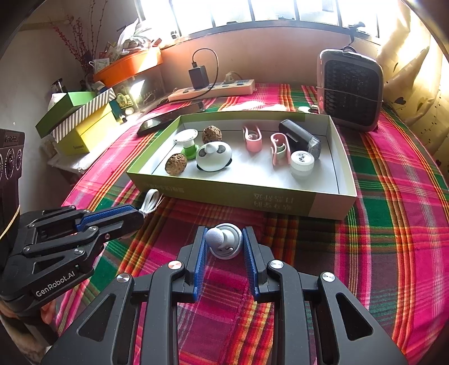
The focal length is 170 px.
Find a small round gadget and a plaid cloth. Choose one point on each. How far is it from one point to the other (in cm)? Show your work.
Small round gadget: at (225, 238), depth ≈ 10.3 cm
Plaid cloth: at (231, 326), depth ≈ 9.7 cm
Gap across the image ≈ 7.0 cm
Depth gap = 10.3 - 9.7 = 0.6 cm
Total distance = √(gap across the image² + depth gap²) = √(7.0² + 0.6²) = 7.0 cm
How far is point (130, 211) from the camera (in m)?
0.13
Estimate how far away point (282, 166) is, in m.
0.19
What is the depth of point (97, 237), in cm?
9.6
